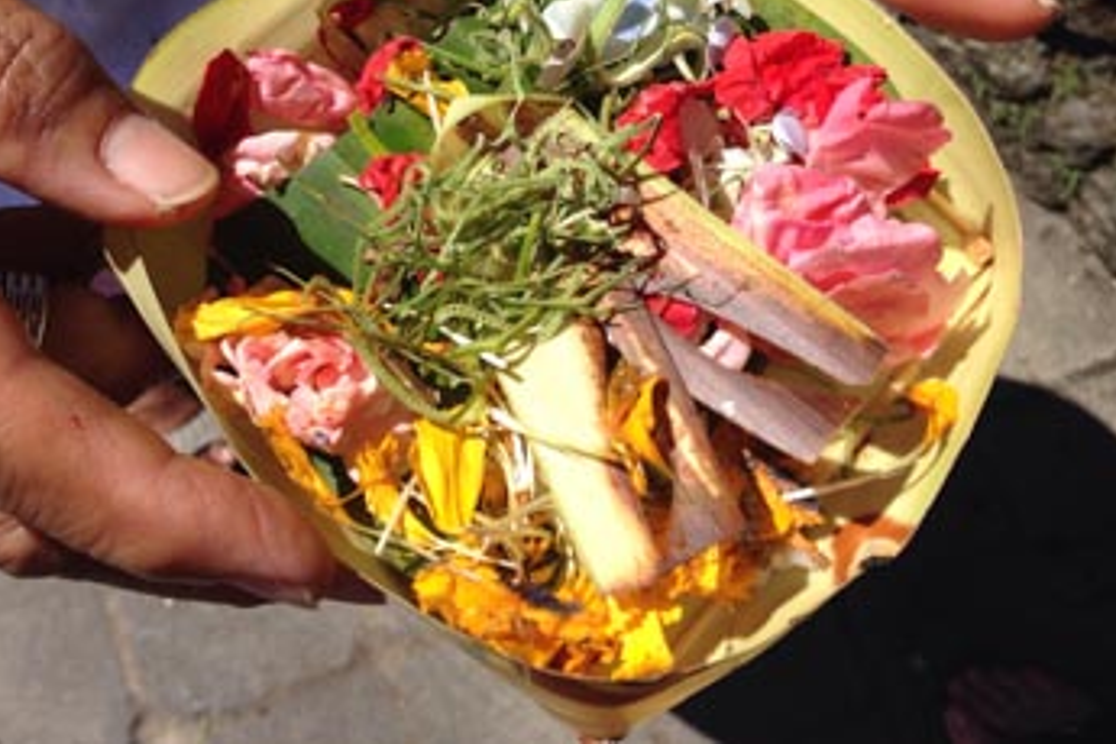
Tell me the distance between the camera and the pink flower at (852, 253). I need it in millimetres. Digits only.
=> 353
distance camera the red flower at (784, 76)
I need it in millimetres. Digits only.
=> 366
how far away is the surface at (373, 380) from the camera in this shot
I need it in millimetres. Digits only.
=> 348
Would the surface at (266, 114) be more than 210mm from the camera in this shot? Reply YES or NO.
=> YES
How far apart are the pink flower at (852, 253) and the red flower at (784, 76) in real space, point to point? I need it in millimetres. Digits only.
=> 30
